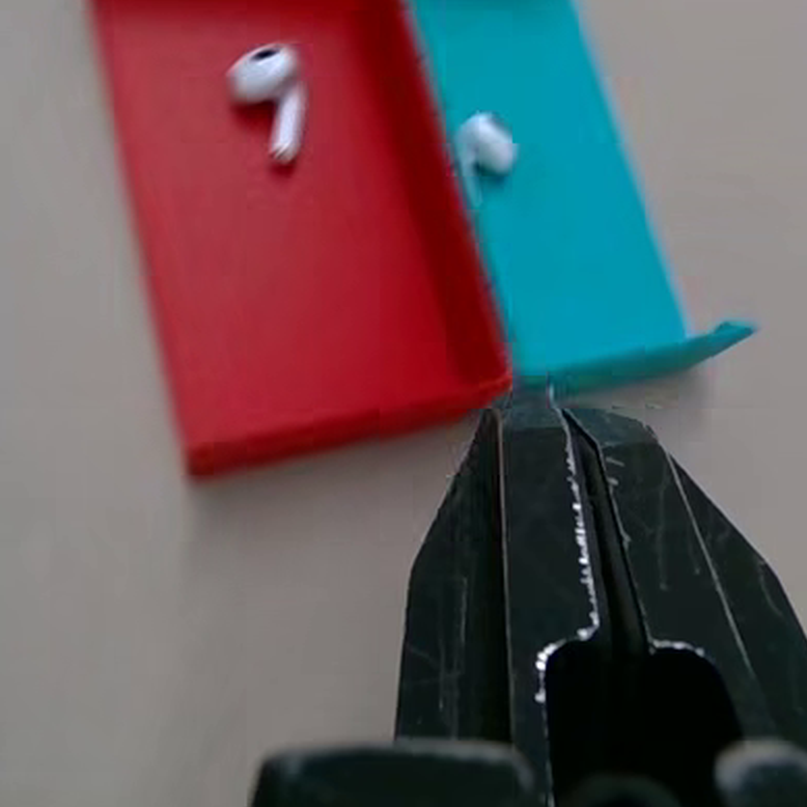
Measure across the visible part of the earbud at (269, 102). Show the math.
Physical size: about 3.3 cm
Opposite edges: (258, 48), (282, 162)
Apparent size = sqrt((282 - 258)^2 + (162 - 48)^2) = 116 px
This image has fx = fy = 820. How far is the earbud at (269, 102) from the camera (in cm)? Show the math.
Depth = focal length * physical size / apparent size = 820 * 3.3 / 116 = 23.3 cm
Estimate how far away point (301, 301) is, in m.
0.213
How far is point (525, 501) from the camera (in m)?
0.067
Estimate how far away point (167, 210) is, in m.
0.207
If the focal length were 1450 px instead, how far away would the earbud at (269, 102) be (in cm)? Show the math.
Depth = focal length * physical size / apparent size = 1450 * 3.3 / 116 = 41.2 cm
